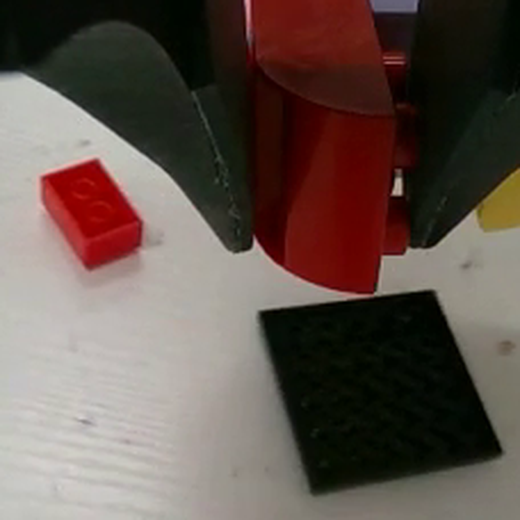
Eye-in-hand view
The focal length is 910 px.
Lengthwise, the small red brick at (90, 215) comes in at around 3 cm.
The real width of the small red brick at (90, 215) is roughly 2 cm.
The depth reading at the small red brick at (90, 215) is 22 cm.
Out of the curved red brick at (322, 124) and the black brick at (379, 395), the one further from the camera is the black brick.
